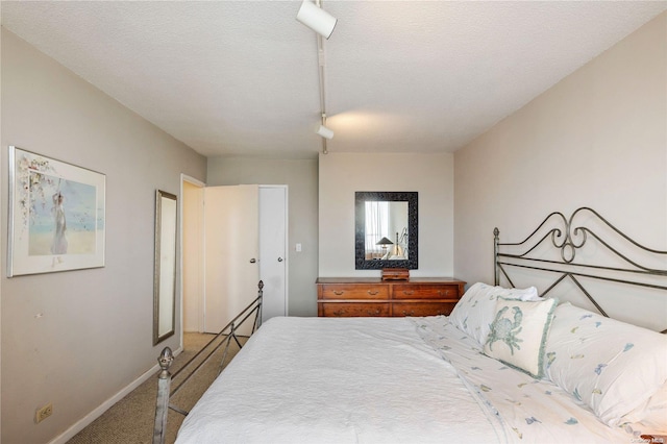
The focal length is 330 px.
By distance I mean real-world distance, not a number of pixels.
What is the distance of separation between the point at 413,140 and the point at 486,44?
183cm

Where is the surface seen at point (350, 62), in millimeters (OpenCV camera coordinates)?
(105, -980, 2006)

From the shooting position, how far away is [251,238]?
14.4 ft

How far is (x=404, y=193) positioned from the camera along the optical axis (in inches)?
166

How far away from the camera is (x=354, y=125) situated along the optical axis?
10.4ft

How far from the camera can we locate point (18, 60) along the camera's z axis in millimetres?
1823

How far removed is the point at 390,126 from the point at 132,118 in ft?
7.67

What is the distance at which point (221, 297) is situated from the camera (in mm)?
4445

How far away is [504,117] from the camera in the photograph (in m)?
2.92

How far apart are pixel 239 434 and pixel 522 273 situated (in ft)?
7.88

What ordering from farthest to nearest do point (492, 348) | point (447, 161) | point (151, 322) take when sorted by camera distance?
point (447, 161) > point (151, 322) > point (492, 348)

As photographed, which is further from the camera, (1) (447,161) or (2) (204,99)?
(1) (447,161)

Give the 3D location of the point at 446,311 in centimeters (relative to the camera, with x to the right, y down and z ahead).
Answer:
(131, 103, 379)

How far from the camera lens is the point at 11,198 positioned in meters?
1.79

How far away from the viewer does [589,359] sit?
145 centimetres

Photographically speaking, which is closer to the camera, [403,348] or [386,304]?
[403,348]

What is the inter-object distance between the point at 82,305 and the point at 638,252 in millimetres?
3411

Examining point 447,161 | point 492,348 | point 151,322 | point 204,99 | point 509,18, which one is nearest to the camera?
point 509,18

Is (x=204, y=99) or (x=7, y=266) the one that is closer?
(x=7, y=266)

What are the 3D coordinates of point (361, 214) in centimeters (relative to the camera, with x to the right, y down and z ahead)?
(35, -10, 420)

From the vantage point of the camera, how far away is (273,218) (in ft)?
15.5

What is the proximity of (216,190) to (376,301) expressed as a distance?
8.55ft

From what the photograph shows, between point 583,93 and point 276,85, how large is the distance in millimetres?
1985
